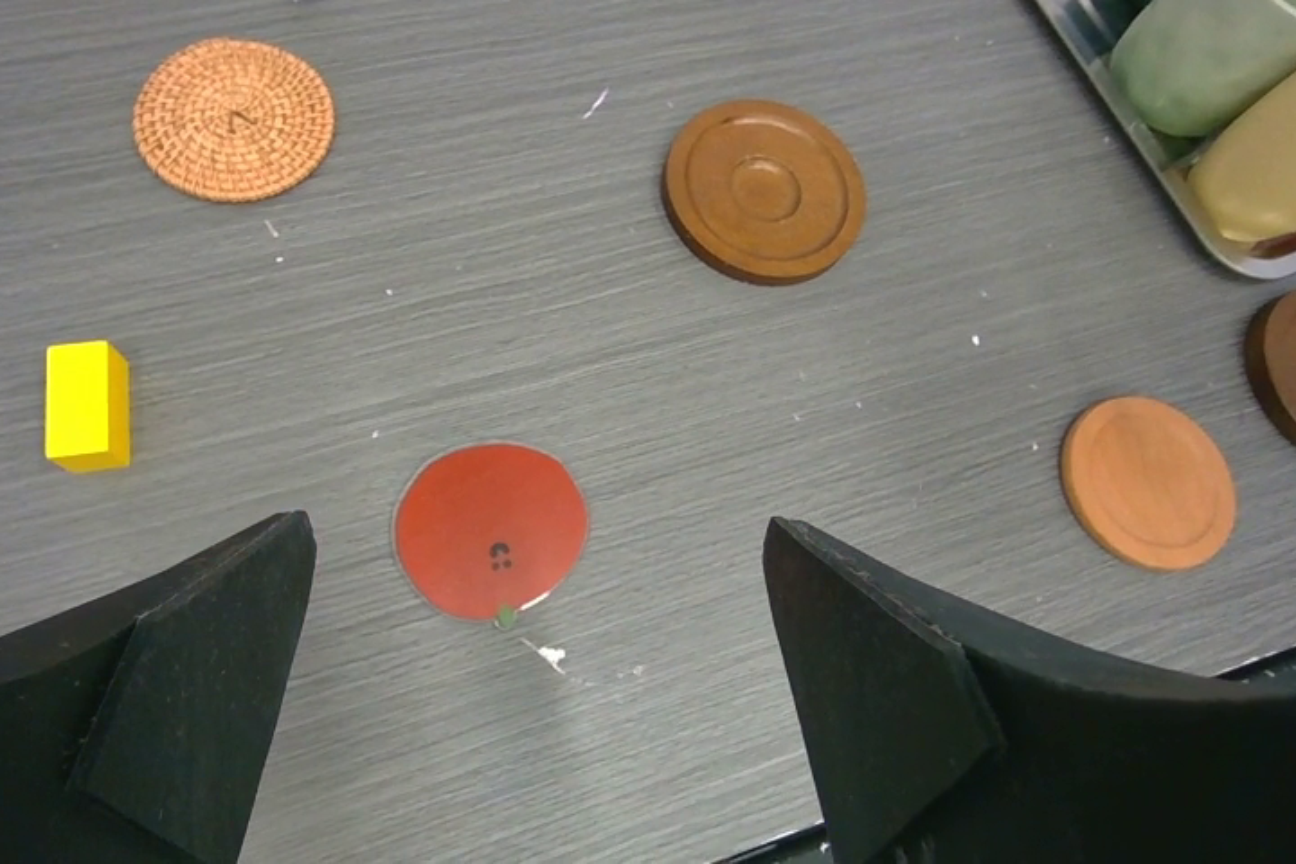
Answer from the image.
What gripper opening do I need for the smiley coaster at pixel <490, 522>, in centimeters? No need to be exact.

9 centimeters

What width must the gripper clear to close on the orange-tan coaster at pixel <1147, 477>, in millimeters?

90 millimeters

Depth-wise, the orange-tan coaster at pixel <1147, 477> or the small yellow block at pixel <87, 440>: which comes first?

the small yellow block

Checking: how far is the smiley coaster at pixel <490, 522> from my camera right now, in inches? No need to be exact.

14 inches

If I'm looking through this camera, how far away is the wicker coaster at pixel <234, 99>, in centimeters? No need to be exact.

40 centimeters

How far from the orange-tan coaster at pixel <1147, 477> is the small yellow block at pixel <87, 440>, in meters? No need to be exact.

0.50 meters

